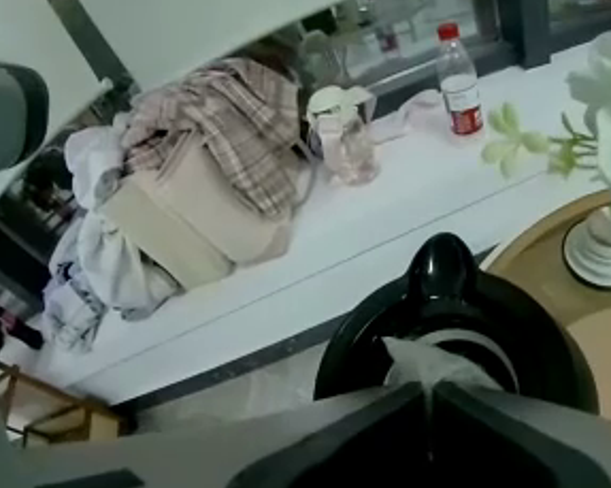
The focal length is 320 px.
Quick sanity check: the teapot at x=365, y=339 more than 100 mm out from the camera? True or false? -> True.
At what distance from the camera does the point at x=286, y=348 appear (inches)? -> 33.2 in.
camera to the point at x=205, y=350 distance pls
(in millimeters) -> 806 mm.
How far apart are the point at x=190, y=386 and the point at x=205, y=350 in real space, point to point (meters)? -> 0.221 m.
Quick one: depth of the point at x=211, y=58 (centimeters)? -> 58.2 cm.
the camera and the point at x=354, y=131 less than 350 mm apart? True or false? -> False.
